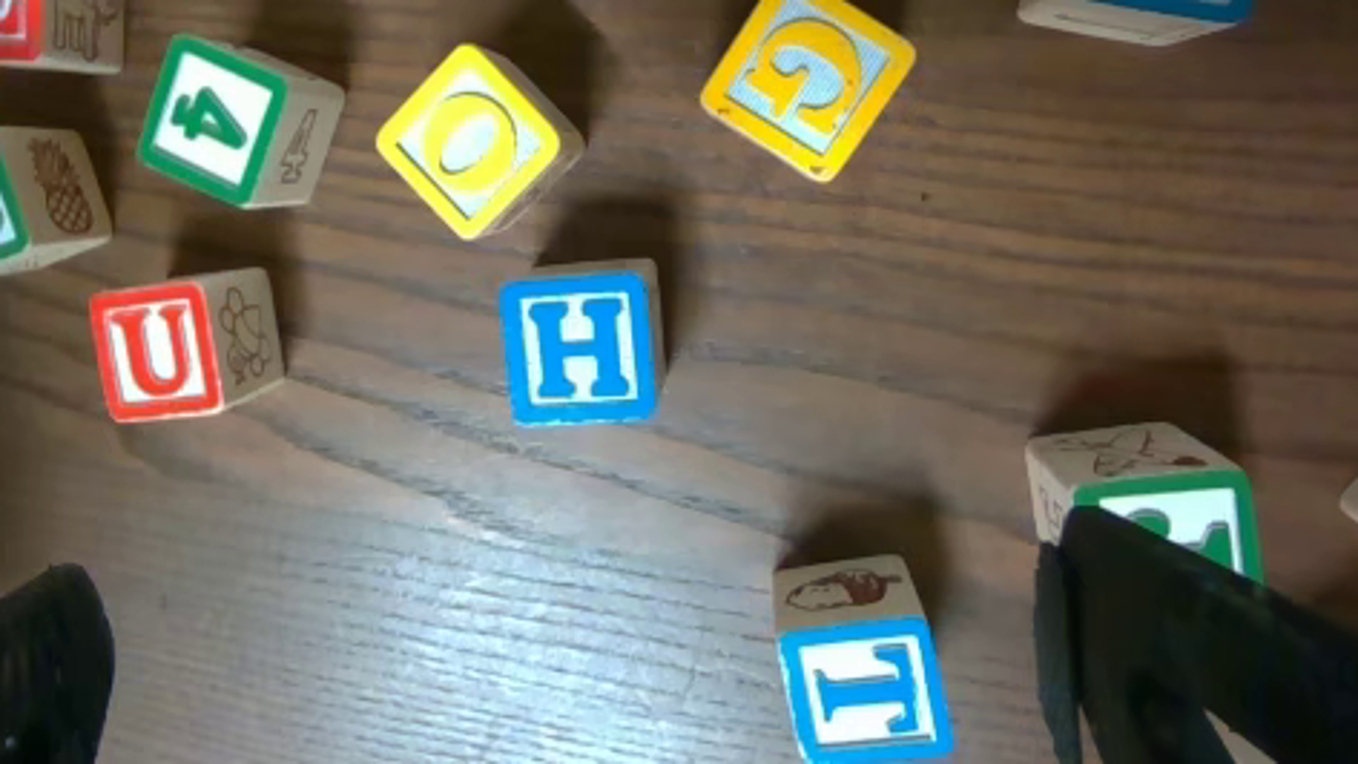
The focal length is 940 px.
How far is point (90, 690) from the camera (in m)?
0.092
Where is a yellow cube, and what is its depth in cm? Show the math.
Position in the image: (816, 64)
Opposite edges: (762, 144), (853, 8)
Size in the image = sqrt((853 - 762)^2 + (144 - 8)^2) = 164 px
Actual size: about 3.0 cm
Distance from the camera = focal length * actual size / size in the image = 940 * 3.0 / 164 = 17.2 cm
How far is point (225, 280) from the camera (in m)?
0.217
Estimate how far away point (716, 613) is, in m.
0.223
